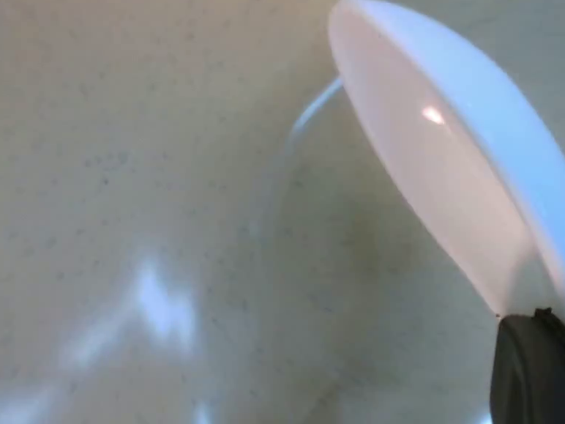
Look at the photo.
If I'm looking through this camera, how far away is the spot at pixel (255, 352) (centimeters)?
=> approx. 18.5 cm
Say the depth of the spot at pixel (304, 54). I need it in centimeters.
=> approx. 17.4 cm
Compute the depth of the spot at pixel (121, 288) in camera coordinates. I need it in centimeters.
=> approx. 17.4 cm
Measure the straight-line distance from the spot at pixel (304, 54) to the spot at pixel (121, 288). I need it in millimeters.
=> approx. 77 mm
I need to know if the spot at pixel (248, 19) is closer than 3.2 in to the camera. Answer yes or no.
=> no
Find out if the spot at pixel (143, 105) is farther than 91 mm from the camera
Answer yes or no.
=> yes
